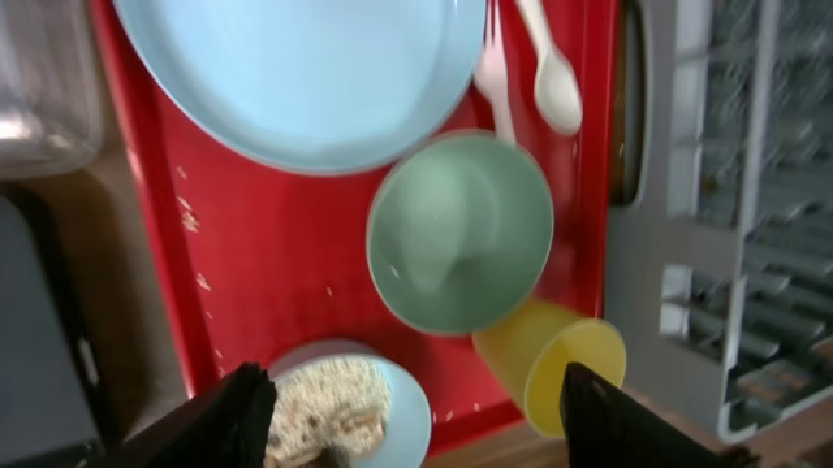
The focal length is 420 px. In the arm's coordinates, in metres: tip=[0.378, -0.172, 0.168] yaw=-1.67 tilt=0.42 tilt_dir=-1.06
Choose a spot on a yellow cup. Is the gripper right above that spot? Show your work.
Yellow cup: at (548, 337)
Spot straight below the gripper: (315, 229)
Error right in the picture ≈ 0.117 m
Error up in the picture ≈ -0.053 m
Picture right, in the arm's axes = (cos(yaw), sin(yaw)) = (cos(-1.67), sin(-1.67)) = (-0.099, -0.995)
Picture up, in the arm's axes = (-sin(yaw), cos(yaw)) = (0.995, -0.099)
Move = error right * picture right + error up * picture up = 0.117 * (-0.099, -0.995) + (-0.053) * (0.995, -0.099) = (-0.064, -0.111) m
New position = tip + move = (0.378, -0.172) + (-0.064, -0.111) = (0.314, -0.283) m
Length of the move = sqrt((-0.064)^2 + (-0.111)^2) = 0.128 m
Lined up (within 0.02 m)? 0.128 >= 0.02, so no
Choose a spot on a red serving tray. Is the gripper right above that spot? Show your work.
Red serving tray: at (273, 251)
Spot straight below the gripper: (315, 229)
Error right in the picture ≈ -0.025 m
Error up in the picture ≈ -0.012 m
Picture right, in the arm's axes = (cos(yaw), sin(yaw)) = (cos(-1.67), sin(-1.67)) = (-0.099, -0.995)
Picture up, in the arm's axes = (-sin(yaw), cos(yaw)) = (0.995, -0.099)
Move = error right * picture right + error up * picture up = -0.025 * (-0.099, -0.995) + (-0.012) * (0.995, -0.099) = (-0.009, 0.026) m
New position = tip + move = (0.378, -0.172) + (-0.009, 0.026) = (0.369, -0.146) m
Length of the move = sqrt((-0.009)^2 + 0.026^2) = 0.028 m
Lined up (within 0.02 m)? 0.028 >= 0.02, so no
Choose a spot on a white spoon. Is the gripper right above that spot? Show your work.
White spoon: at (556, 86)
Spot straight below the gripper: (315, 229)
Error right in the picture ≈ 0.162 m
Error up in the picture ≈ 0.092 m
Picture right, in the arm's axes = (cos(yaw), sin(yaw)) = (cos(-1.67), sin(-1.67)) = (-0.099, -0.995)
Picture up, in the arm's axes = (-sin(yaw), cos(yaw)) = (0.995, -0.099)
Move = error right * picture right + error up * picture up = 0.162 * (-0.099, -0.995) + 0.092 * (0.995, -0.099) = (0.076, -0.170) m
New position = tip + move = (0.378, -0.172) + (0.076, -0.170) = (0.454, -0.342) m
Length of the move = sqrt(0.076^2 + (-0.170)^2) = 0.186 m
Lined up (within 0.02 m)? 0.186 >= 0.02, so no
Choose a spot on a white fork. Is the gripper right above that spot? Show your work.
White fork: at (490, 76)
Spot straight below the gripper: (315, 229)
Error right in the picture ≈ 0.111 m
Error up in the picture ≈ 0.095 m
Picture right, in the arm's axes = (cos(yaw), sin(yaw)) = (cos(-1.67), sin(-1.67)) = (-0.099, -0.995)
Picture up, in the arm's axes = (-sin(yaw), cos(yaw)) = (0.995, -0.099)
Move = error right * picture right + error up * picture up = 0.111 * (-0.099, -0.995) + 0.095 * (0.995, -0.099) = (0.084, -0.120) m
New position = tip + move = (0.378, -0.172) + (0.084, -0.120) = (0.462, -0.292) m
Length of the move = sqrt(0.084^2 + (-0.120)^2) = 0.146 m
Lined up (within 0.02 m)? 0.146 >= 0.02, so no
